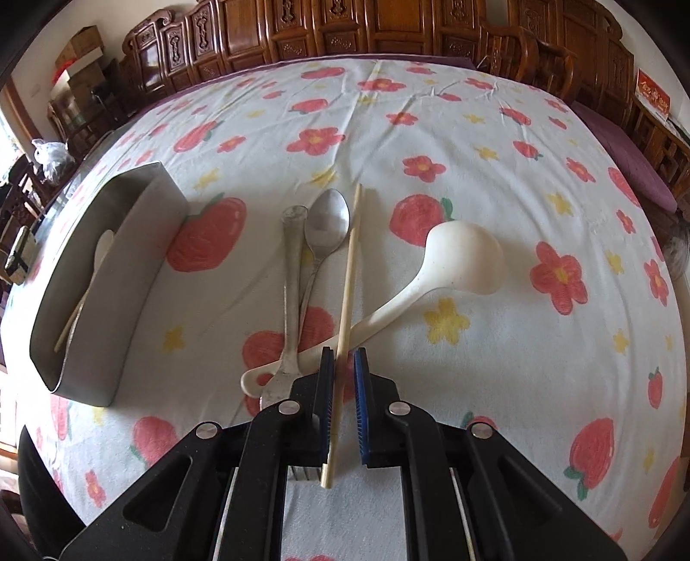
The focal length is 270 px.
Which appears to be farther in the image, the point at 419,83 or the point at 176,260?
the point at 419,83

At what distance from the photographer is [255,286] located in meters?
0.16

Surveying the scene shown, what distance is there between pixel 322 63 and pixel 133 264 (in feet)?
1.69

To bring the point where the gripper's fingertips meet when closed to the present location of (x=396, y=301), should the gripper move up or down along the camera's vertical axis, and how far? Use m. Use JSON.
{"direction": "up", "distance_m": 0.031}

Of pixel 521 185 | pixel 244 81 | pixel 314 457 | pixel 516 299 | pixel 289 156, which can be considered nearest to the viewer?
pixel 314 457

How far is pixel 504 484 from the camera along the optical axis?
43 mm

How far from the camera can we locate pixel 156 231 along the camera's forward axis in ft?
0.56

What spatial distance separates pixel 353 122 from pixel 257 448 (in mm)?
290

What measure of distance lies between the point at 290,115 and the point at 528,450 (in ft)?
1.26

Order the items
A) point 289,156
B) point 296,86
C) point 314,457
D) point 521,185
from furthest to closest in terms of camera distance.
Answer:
1. point 296,86
2. point 289,156
3. point 521,185
4. point 314,457

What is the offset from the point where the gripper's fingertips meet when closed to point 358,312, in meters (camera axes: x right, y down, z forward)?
(0.007, -0.025, 0.017)

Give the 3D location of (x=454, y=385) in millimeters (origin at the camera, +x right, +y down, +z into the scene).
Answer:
(57, 48, 122)

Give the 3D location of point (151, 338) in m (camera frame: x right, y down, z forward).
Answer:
(-0.139, 0.034, 0.153)

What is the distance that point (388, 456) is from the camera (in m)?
0.07

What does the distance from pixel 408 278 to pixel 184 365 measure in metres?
0.15

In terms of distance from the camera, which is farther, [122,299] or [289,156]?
[289,156]

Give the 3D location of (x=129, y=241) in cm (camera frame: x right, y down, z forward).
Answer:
(-15.5, -3.6, 14.4)

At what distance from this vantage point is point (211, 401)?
0.13 meters

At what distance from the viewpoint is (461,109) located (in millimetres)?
249

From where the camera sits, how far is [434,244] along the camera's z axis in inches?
5.43

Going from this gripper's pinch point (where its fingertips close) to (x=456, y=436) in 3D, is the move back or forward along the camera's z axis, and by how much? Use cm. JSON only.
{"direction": "back", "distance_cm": 5.9}

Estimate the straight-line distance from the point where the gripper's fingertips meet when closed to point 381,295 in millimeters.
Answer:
44

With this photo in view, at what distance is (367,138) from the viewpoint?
22.5 centimetres

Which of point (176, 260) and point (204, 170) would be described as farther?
point (204, 170)

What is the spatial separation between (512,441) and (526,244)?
0.13 metres

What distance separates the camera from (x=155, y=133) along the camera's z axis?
357mm

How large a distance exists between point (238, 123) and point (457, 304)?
0.34m
